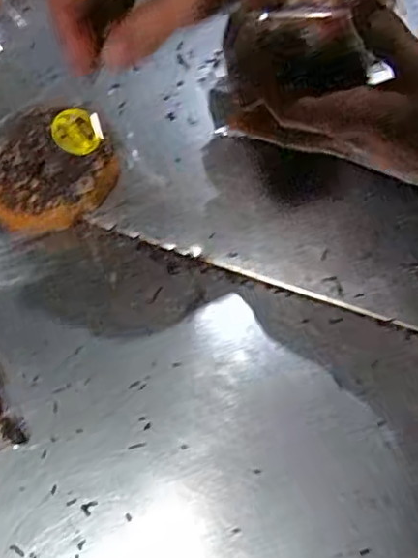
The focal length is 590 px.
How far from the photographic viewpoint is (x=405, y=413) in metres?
0.42

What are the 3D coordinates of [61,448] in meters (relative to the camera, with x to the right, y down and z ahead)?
(-0.100, 0.114, 0.403)

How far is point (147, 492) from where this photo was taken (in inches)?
15.61

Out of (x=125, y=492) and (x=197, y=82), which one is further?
(x=197, y=82)

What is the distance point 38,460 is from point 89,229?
17.1 centimetres

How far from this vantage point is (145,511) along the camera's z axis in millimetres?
393

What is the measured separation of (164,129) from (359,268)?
19.0 centimetres

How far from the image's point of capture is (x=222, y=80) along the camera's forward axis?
48.6 cm

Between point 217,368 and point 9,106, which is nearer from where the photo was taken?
point 217,368

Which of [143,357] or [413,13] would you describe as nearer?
[143,357]

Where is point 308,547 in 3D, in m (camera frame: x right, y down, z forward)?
(0.063, 0.171, 0.391)

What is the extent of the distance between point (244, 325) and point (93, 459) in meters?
0.14

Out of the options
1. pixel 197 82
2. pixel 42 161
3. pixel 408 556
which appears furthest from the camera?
pixel 197 82

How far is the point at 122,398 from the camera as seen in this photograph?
414 millimetres

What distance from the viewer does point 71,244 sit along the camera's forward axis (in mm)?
451

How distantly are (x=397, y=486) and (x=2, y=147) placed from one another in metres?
0.37

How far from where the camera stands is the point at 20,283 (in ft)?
1.44

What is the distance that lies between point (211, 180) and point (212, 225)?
3.7 cm

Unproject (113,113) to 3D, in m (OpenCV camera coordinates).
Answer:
(-0.079, -0.137, 0.484)

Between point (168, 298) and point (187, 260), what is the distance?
34 millimetres

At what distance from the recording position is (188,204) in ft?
1.53

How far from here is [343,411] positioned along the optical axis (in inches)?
16.56

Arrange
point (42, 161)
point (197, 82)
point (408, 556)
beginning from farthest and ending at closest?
point (197, 82) → point (42, 161) → point (408, 556)
